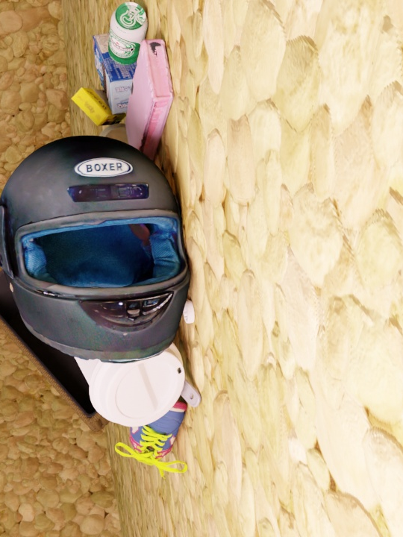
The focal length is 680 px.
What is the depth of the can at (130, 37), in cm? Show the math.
Edge pixels: (132, 2), (122, 64)
Real size: about 9.2 cm
Apparent size = sqrt((132 - 122)^2 + (64 - 2)^2) = 63 px
Depth = focal length * real size / apparent size = 680 * 9.2 / 63 = 99.3 cm
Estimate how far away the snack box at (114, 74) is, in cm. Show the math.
Edge pixels: (99, 34), (124, 113)
Real size: about 13.9 cm
Apparent size = sqrt((124 - 99)^2 + (113 - 34)^2) = 83 px
Depth = focal length * real size / apparent size = 680 * 13.9 / 83 = 113.9 cm
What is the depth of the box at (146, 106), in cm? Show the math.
Edge pixels: (162, 39), (140, 151)
Real size: about 16.0 cm
Apparent size = sqrt((162 - 140)^2 + (151 - 39)^2) = 114 px
Depth = focal length * real size / apparent size = 680 * 16.0 / 114 = 95.4 cm
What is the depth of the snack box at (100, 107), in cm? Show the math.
Edge pixels: (80, 88), (117, 123)
Real size: about 8.3 cm
Apparent size = sqrt((117 - 80)^2 + (123 - 88)^2) = 51 px
Depth = focal length * real size / apparent size = 680 * 8.3 / 51 = 110.7 cm
